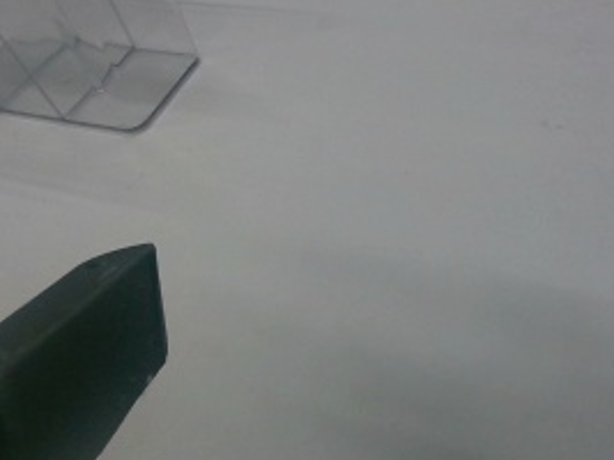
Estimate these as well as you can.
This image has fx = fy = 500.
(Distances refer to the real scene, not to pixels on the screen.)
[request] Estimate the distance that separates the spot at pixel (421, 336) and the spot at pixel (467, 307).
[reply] 0.018 metres
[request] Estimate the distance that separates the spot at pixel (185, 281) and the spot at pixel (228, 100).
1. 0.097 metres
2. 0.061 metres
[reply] 1.
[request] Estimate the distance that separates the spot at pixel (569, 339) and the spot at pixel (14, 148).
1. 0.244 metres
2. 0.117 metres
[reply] 1.
